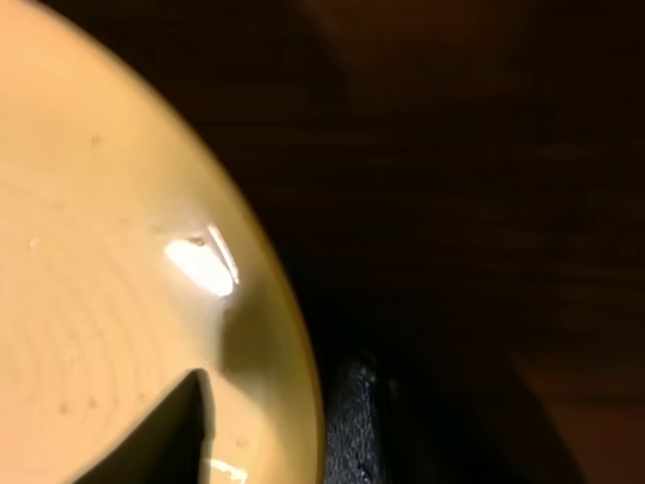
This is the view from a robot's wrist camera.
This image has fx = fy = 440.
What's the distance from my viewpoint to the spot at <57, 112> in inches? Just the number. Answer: 3.5
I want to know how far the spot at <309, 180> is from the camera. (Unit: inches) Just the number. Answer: 4.6
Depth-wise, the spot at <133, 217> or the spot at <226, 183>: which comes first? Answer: spot at <133, 217>
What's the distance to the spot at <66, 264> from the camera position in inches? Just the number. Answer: 3.8
